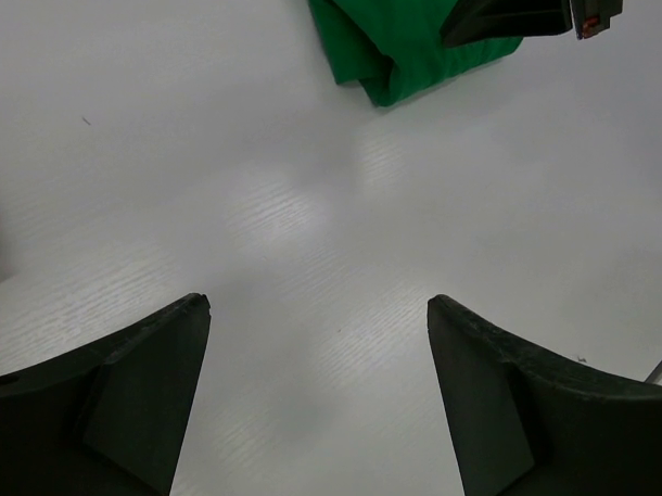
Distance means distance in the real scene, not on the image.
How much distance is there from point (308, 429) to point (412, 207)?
0.645 feet

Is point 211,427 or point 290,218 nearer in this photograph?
point 211,427

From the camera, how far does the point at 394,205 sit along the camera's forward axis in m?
0.359

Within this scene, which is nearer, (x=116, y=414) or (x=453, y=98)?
(x=116, y=414)

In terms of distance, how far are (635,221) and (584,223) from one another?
0.282 ft

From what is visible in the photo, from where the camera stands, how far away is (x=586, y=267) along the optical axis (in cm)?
43.5

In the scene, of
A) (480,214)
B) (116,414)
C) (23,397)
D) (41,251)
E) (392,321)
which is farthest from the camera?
(480,214)

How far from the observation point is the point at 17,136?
0.264 metres

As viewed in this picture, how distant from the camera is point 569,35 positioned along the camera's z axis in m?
0.484

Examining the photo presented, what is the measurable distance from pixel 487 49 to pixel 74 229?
369 mm

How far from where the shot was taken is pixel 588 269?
43.6 cm

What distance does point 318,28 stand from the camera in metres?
0.358

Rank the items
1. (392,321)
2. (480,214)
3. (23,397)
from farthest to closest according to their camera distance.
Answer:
(480,214), (392,321), (23,397)

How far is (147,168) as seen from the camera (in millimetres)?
290

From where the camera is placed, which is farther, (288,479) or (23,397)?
(288,479)

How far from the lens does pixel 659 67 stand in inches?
21.40

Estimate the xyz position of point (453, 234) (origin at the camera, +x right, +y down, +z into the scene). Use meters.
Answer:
(0.109, -0.012, 0.378)

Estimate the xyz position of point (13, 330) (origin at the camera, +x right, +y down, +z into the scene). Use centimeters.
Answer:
(-18.6, 4.8, 24.8)

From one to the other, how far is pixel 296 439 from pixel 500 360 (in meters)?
0.248

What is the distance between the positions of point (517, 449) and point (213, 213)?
0.855 ft

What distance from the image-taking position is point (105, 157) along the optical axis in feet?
0.922

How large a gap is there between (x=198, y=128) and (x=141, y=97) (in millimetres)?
42

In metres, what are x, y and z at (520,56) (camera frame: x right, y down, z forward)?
(0.200, -0.202, 0.446)
